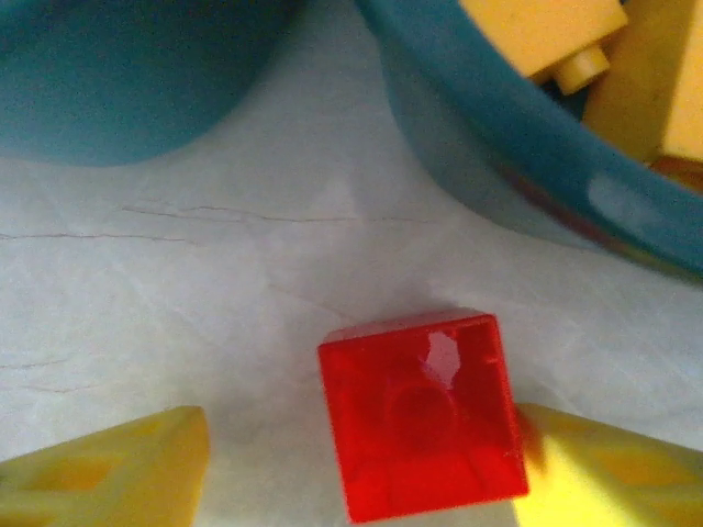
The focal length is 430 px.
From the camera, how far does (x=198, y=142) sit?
0.10 m

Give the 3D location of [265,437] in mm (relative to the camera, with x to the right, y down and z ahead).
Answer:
(-19, 39, 98)

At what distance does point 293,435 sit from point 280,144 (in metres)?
0.07

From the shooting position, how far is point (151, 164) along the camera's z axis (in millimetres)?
101

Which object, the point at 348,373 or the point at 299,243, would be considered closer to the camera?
the point at 348,373

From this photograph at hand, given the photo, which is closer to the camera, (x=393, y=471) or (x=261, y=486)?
(x=393, y=471)

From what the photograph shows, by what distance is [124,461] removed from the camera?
0.07 metres

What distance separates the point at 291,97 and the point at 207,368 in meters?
0.07

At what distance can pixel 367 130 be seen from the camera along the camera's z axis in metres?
0.10

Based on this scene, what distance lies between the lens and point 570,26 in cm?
7.7

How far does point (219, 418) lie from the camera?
9.9 centimetres

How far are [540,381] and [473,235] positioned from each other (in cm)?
3.6

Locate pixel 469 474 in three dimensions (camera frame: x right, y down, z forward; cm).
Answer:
(2.2, 3.7, 7.6)

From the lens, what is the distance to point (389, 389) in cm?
7.7

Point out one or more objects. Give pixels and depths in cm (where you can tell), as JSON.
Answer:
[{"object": "red lego", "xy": [417, 428], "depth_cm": 7.7}, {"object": "teal tub", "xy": [483, 154]}]

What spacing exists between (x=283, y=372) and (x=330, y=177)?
0.05m

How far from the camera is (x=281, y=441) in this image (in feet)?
0.32
